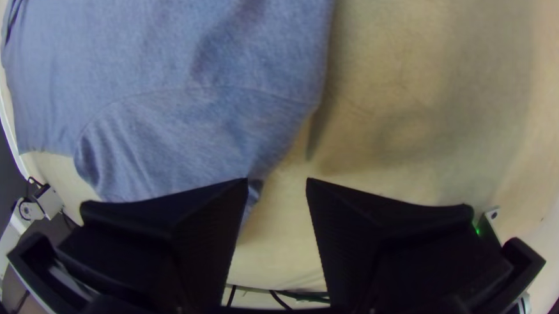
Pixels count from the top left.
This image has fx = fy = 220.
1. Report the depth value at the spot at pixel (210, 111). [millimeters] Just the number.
112
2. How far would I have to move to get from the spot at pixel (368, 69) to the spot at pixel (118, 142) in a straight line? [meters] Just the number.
0.180
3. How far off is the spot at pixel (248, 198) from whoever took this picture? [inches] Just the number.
5.5
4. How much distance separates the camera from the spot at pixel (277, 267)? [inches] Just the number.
7.4
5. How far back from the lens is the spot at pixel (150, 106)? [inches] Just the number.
4.6
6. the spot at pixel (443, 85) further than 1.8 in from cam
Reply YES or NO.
YES
